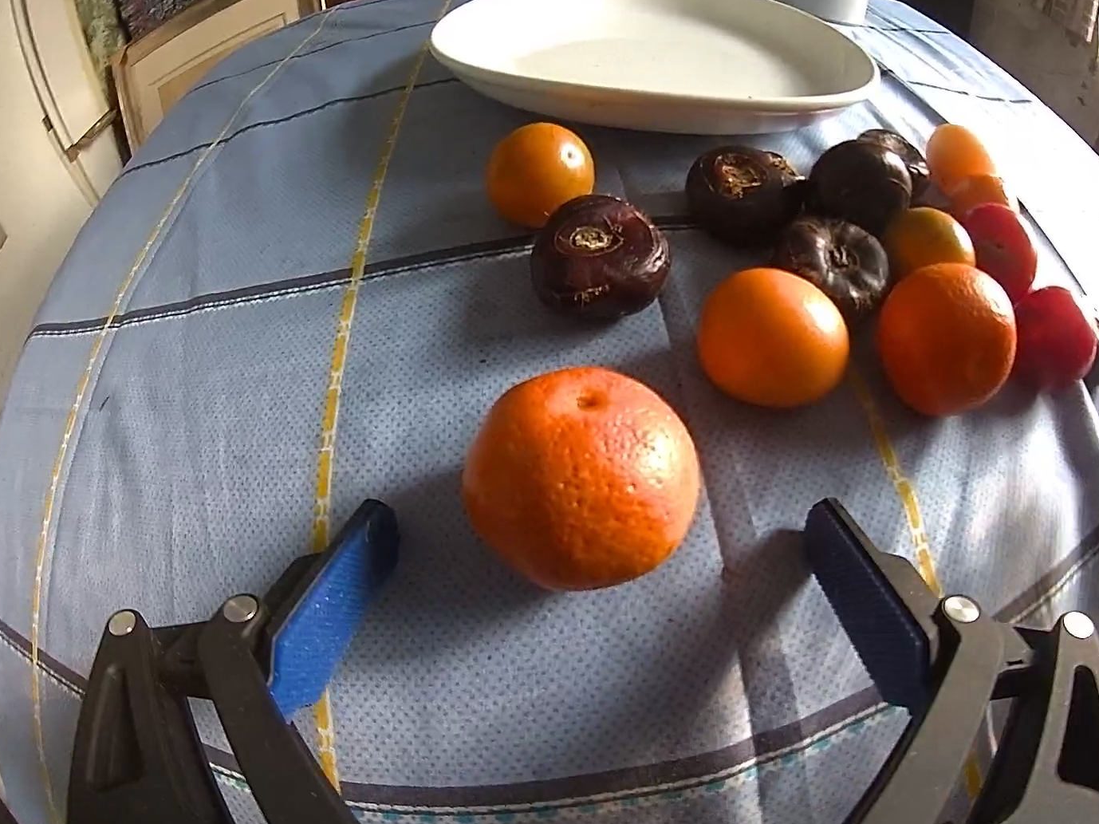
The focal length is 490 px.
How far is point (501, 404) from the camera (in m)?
0.091
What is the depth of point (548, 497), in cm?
7.8
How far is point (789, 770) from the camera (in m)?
0.076
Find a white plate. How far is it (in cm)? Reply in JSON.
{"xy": [662, 55], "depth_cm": 25.6}
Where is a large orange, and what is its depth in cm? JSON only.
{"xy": [582, 469], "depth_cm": 7.9}
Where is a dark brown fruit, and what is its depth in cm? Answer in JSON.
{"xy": [600, 260], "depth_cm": 13.3}
